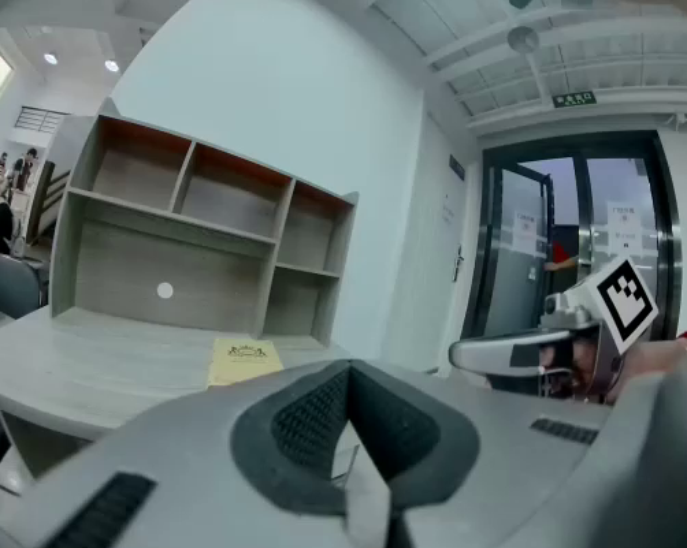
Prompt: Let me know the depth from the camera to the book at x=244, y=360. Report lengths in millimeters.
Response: About 420 mm

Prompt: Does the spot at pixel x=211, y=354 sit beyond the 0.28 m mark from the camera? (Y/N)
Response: Y

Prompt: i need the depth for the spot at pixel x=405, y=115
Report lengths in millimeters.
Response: About 973 mm

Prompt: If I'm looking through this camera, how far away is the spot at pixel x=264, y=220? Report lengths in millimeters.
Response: About 649 mm

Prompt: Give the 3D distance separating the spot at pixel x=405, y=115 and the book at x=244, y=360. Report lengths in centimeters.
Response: About 137.2 cm

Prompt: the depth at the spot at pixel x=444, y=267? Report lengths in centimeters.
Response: About 141.7 cm

